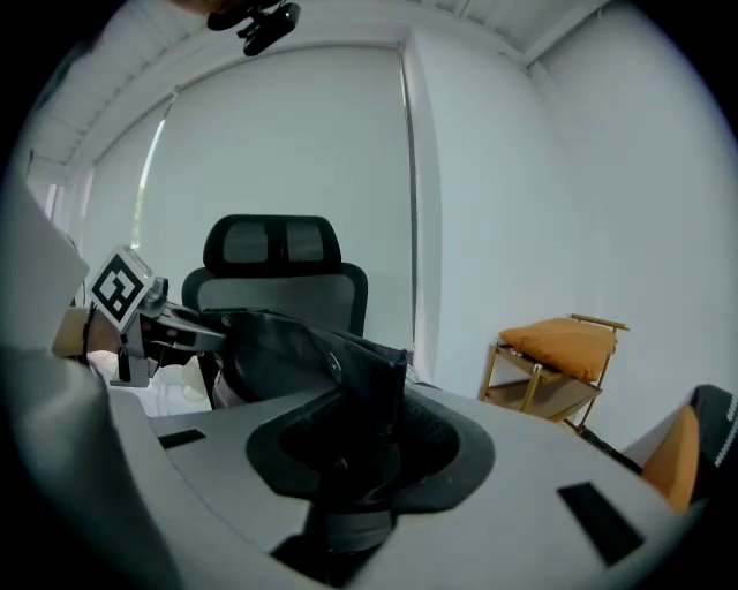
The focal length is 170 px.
Question: Tell me the distance from the viewpoint to the spot at pixel 316,257.
Answer: 48 cm

Question: Tell me the distance from the viewpoint to the spot at pixel 348,168.
Answer: 70 cm

Question: Tell me the distance from the viewpoint to the spot at pixel 300,178.
Answer: 68 cm

Question: Tell me the distance from the viewpoint to the spot at pixel 445,247.
Answer: 56 cm

Question: Tell me the distance from the viewpoint to the spot at pixel 505,332.
Answer: 62 cm

Question: Tell me the distance from the viewpoint to the spot at pixel 348,241.
Answer: 75 cm

